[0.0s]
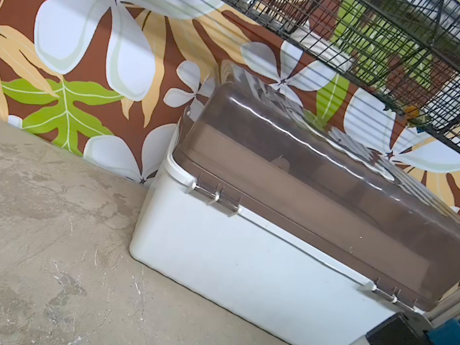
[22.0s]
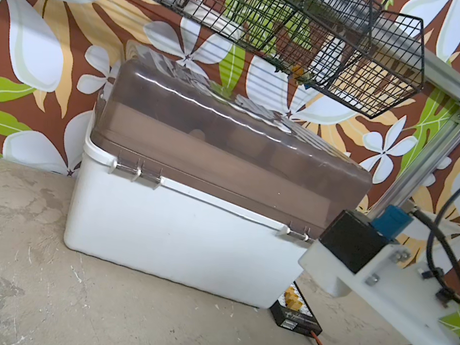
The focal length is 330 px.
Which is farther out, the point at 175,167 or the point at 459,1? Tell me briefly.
Farther: the point at 459,1
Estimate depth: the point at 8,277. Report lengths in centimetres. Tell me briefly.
Approximately 28.7 cm.
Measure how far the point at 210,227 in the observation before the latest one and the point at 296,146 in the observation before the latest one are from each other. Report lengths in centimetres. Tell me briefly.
About 11.3 cm, straight-line.
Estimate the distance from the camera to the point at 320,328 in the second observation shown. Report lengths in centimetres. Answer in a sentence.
It's 51.6 cm away.
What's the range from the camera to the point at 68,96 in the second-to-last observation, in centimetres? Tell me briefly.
Close to 49.8 cm.
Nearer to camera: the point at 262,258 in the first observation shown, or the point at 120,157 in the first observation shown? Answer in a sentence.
Pretty sure it's the point at 262,258 in the first observation shown.
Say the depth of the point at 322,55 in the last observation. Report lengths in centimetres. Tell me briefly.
Maybe 64.0 cm.
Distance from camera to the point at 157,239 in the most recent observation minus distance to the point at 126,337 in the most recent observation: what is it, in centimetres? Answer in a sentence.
It's 6.9 cm deeper.
